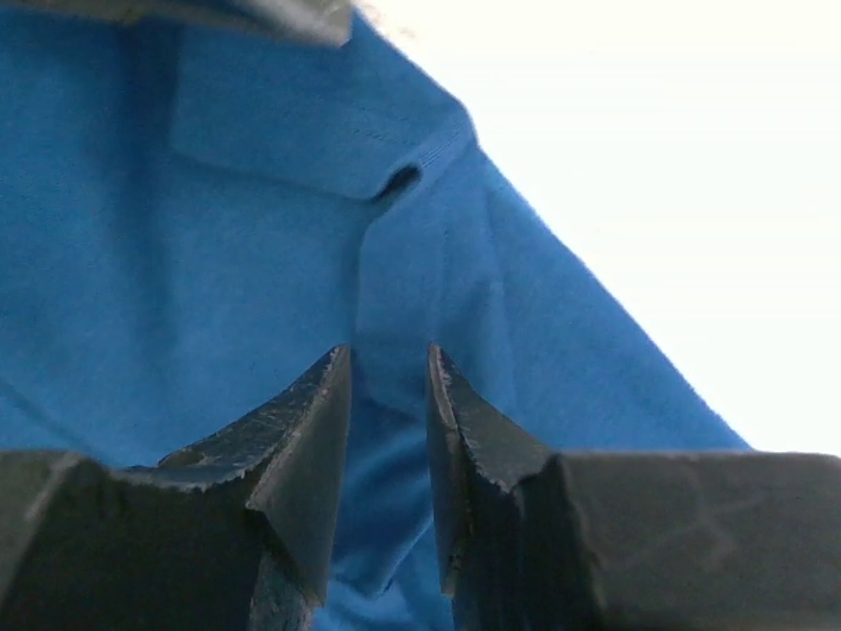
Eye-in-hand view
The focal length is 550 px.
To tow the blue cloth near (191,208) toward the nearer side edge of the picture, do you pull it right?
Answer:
no
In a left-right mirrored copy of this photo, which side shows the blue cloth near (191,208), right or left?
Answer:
right
